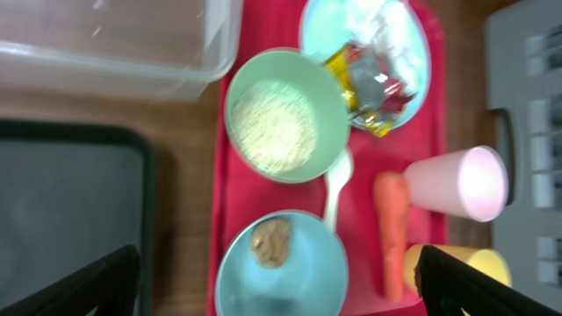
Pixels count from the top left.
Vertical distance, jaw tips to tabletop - 182 millimetres.
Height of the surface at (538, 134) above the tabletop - 59 millimetres.
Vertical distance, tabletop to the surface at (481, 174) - 85 millimetres.
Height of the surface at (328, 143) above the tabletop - 34 millimetres.
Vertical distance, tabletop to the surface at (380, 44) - 32 millimetres.
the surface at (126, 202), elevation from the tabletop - 0 millimetres.
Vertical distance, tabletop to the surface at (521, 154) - 39 millimetres.
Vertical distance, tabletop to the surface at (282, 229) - 36 millimetres.
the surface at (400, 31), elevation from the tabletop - 36 millimetres.
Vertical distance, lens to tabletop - 273 millimetres.
